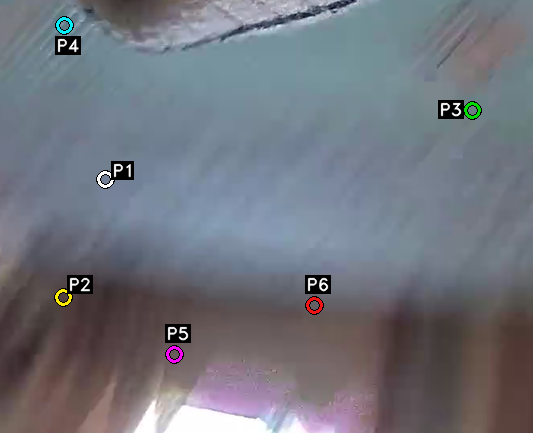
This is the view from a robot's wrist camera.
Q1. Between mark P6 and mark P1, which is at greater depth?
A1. The more distant is mark P6.

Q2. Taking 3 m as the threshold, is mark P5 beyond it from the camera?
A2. no

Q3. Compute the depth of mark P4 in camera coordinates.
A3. The depth is 0.69 m.

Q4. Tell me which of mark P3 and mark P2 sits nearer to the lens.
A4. Mark P3 is closer.

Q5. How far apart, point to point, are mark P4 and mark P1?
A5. Around 0.49 m, point to point.

